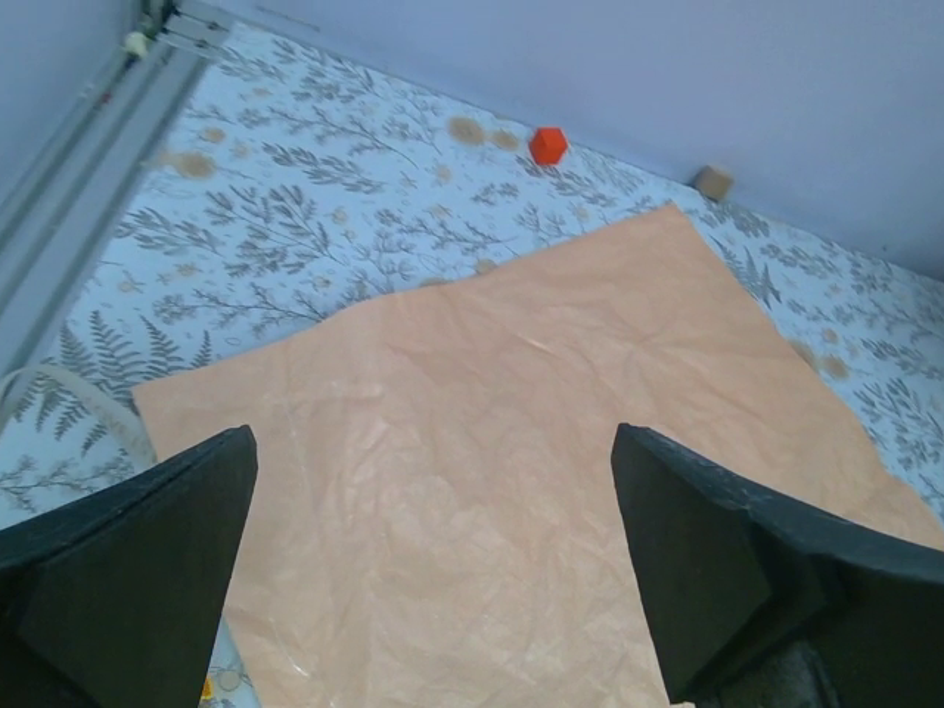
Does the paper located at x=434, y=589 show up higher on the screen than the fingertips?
no
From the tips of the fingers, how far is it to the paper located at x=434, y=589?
27.6 centimeters
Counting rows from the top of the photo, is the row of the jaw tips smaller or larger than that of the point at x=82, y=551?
smaller
